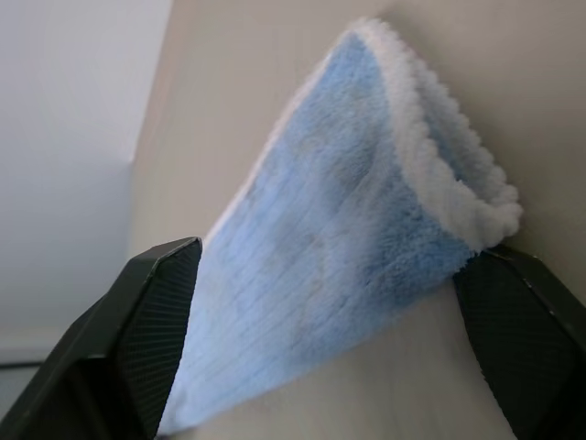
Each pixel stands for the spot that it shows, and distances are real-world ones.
### Report the point-to-point distance between the spot at (x=537, y=170) and the spot at (x=470, y=379). No need to be exact. Reply in plain English.
Looks like 0.05m.

### Looking at this photo, what's the depth of the spot at (x=321, y=272)? No need to be exact. Reply in plain English.
Roughly 0.12m from the viewpoint.

### The spot at (x=283, y=155) is how far from the camera? No need to be exact. Reply in plain English.
Somewhere near 0.13m.

### What's the z-distance of the spot at (x=537, y=170) from the camera? No need to be exact. Reply in plain English.
The camera is 0.07m from the spot at (x=537, y=170).

### Estimate the camera's range to the spot at (x=405, y=280). No need to be exact. Reply in plain English.
Estimated at 0.09m.

